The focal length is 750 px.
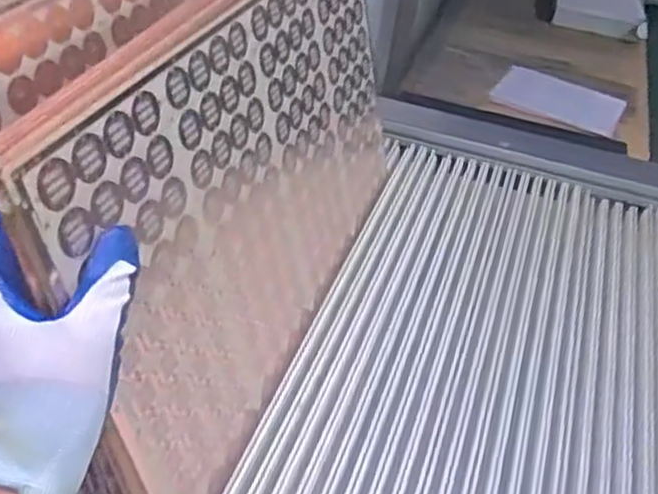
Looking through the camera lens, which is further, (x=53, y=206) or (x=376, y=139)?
(x=376, y=139)

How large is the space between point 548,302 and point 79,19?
1.611 feet

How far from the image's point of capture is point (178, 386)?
498 millimetres

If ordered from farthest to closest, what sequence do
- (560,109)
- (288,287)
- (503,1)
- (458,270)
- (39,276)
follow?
(503,1), (560,109), (458,270), (288,287), (39,276)

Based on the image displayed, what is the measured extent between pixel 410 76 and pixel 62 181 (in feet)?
4.71

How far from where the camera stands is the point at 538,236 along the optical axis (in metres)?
0.81

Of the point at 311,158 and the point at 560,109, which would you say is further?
the point at 560,109

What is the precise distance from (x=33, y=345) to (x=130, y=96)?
151 mm

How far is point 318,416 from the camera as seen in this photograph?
1.974 feet

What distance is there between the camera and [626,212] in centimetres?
85.1

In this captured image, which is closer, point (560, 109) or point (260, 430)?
point (260, 430)

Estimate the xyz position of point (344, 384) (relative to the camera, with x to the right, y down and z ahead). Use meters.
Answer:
(0.013, 0.113, 0.629)

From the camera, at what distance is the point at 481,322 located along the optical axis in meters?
0.70

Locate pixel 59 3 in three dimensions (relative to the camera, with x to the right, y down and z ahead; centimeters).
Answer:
(-19.2, -17.3, 52.6)

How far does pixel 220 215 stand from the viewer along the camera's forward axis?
0.54 m

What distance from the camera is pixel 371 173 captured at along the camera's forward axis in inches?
32.47

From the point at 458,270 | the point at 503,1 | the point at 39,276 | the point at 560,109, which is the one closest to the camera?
the point at 39,276

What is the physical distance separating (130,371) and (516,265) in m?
0.45

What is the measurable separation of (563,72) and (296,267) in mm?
1444

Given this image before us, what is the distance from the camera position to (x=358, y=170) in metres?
0.79

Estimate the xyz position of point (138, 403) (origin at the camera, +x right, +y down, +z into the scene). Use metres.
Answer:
(-0.115, 0.094, 0.461)

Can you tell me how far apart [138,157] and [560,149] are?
2.162ft

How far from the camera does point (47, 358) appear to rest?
0.38 meters
